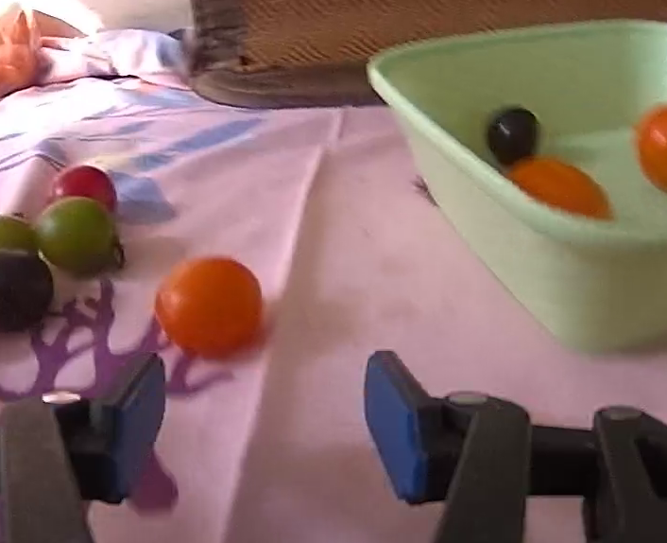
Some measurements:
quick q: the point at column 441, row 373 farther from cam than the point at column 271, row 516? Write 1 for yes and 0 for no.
1
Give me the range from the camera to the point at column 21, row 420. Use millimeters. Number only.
84
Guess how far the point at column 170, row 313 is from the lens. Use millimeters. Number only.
204
